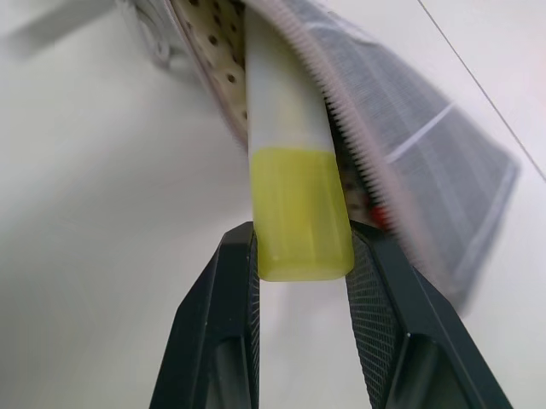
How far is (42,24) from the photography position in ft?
0.503

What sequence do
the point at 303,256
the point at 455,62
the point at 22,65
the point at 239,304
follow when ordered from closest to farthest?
1. the point at 239,304
2. the point at 303,256
3. the point at 22,65
4. the point at 455,62

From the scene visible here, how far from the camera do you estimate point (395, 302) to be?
0.063m

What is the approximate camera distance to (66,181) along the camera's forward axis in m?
0.143

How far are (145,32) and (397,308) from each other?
0.168 metres

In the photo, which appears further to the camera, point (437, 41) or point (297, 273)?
point (437, 41)

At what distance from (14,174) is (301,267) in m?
0.129

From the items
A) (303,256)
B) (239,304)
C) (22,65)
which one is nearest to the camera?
(239,304)

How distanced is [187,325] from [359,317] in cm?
4.1

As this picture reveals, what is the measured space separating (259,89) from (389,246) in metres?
0.061

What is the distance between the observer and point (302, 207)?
0.296ft

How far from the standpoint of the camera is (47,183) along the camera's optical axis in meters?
0.141

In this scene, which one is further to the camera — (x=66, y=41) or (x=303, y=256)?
(x=66, y=41)

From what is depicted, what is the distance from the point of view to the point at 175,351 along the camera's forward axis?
5.9cm

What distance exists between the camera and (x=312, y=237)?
0.286ft

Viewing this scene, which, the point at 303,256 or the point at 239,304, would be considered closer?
the point at 239,304

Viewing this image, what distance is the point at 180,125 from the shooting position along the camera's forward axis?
0.157 metres

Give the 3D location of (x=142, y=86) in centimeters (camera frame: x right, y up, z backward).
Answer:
(-6.0, 5.6, -15.8)

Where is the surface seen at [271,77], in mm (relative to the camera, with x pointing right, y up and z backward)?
(1, 39, -104)

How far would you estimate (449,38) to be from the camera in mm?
231

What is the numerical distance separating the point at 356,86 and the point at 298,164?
0.028 meters

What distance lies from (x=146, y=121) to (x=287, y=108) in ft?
0.275

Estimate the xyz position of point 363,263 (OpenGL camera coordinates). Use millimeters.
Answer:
(22, -14, -78)
